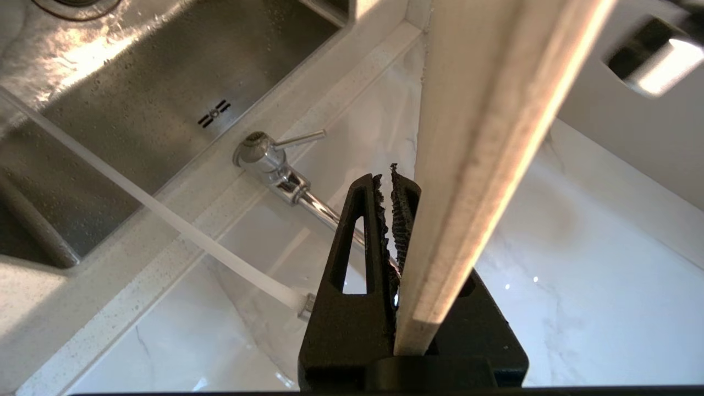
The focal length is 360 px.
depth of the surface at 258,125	0.501 m
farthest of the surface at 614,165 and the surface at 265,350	the surface at 614,165
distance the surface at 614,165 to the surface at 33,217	0.872 m
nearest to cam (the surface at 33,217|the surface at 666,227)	the surface at 33,217
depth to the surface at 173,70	0.500 m
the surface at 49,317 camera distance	0.399 m
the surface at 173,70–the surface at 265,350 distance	0.413 m
